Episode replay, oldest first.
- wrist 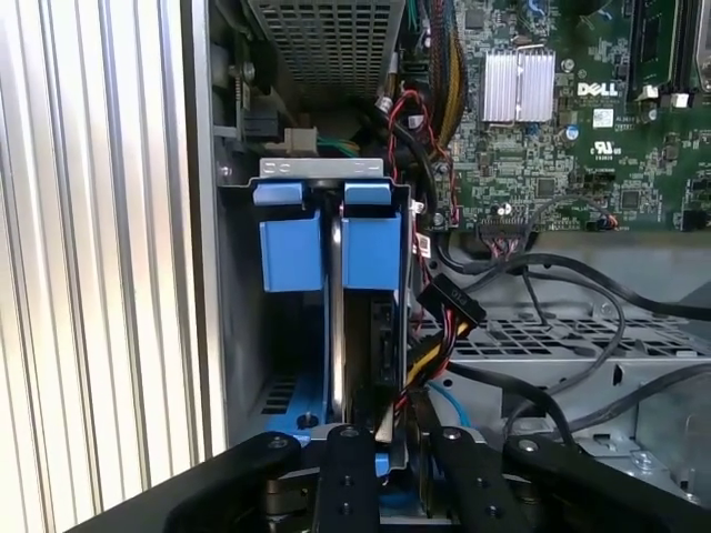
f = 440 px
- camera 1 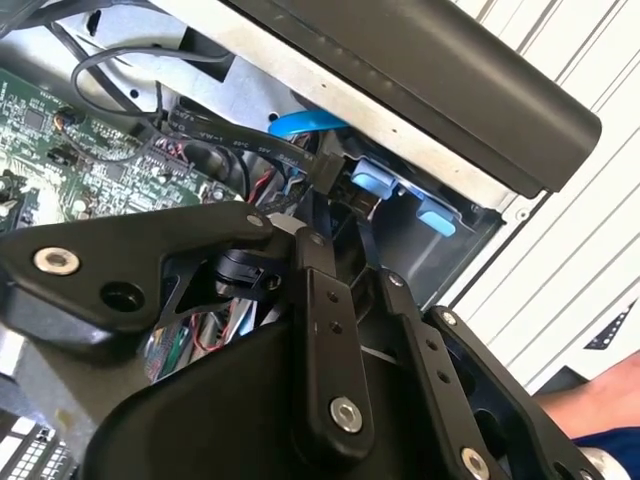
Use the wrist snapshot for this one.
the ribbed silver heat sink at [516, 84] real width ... 4.7 cm.
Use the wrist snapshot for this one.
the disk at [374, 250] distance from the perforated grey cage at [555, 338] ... 15.9 cm.
